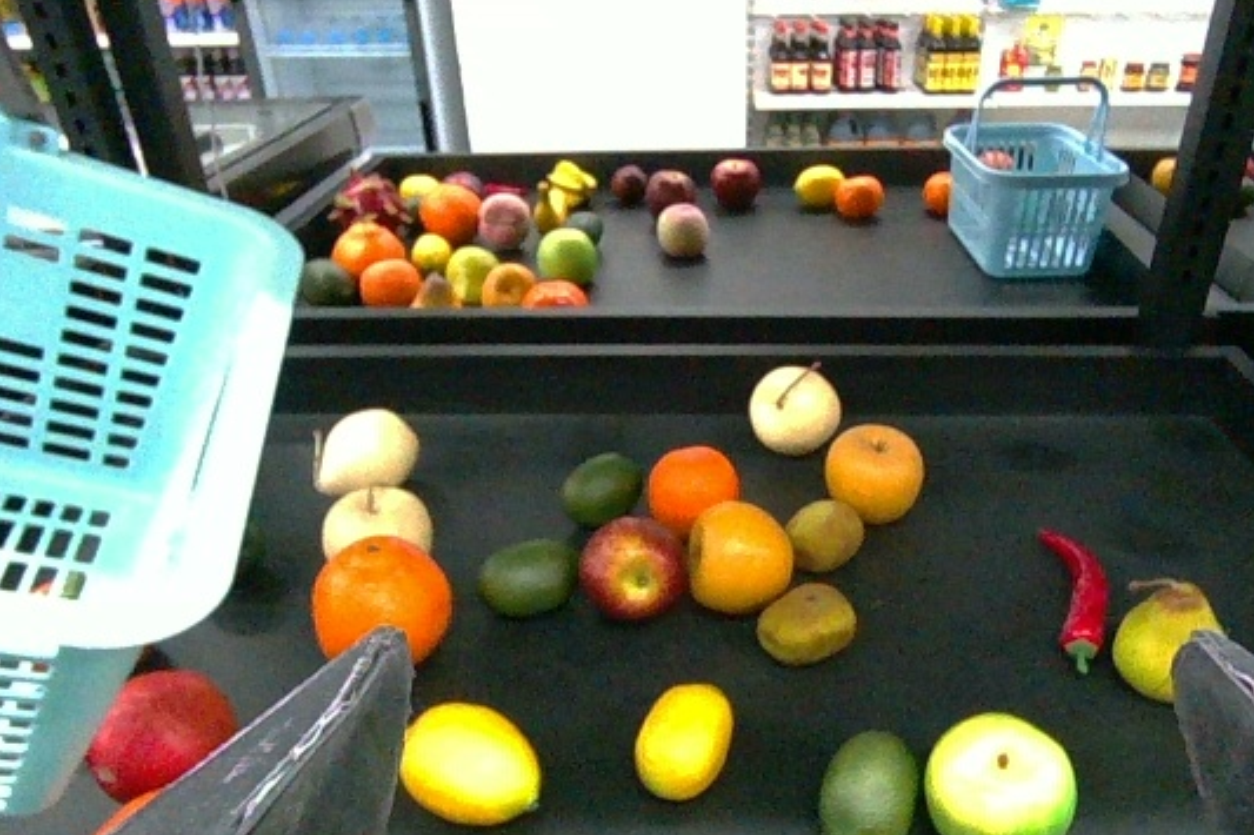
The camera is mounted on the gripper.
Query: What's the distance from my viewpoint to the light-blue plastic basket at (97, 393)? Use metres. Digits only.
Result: 0.536
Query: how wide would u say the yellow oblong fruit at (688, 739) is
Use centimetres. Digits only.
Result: 5.7
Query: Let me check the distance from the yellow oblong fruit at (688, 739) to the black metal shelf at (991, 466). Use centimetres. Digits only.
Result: 46.3
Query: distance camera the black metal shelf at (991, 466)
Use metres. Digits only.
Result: 0.897
